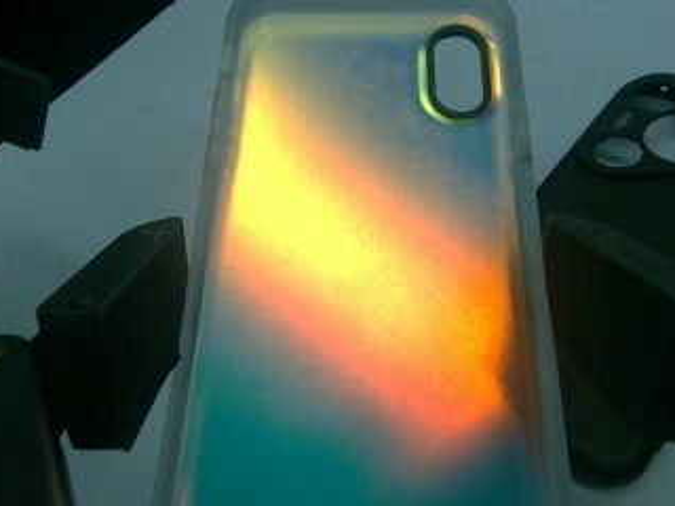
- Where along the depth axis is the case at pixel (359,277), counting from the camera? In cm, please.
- about 9 centimetres
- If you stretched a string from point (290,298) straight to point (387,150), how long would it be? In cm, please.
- about 4 centimetres
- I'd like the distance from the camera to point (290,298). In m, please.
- about 0.09 metres
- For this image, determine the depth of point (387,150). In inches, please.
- about 4 inches
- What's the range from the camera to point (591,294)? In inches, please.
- about 3 inches
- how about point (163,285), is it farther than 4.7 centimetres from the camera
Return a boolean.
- true
